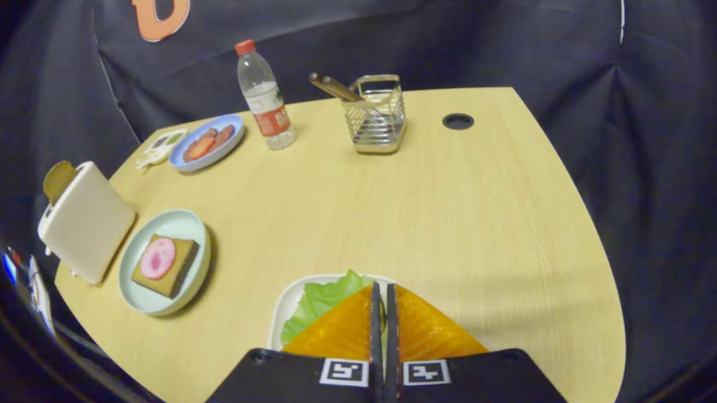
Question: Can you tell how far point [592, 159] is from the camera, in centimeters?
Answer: Close to 61.7 cm.

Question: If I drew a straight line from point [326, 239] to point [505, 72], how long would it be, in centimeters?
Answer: They're about 66.3 cm apart.

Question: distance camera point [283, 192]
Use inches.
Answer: Its depth is about 16.0 in.

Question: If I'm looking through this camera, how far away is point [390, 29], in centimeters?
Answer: The camera is 55.0 cm from point [390, 29].

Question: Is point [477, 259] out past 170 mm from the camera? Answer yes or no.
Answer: yes

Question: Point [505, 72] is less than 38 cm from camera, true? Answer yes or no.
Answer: no

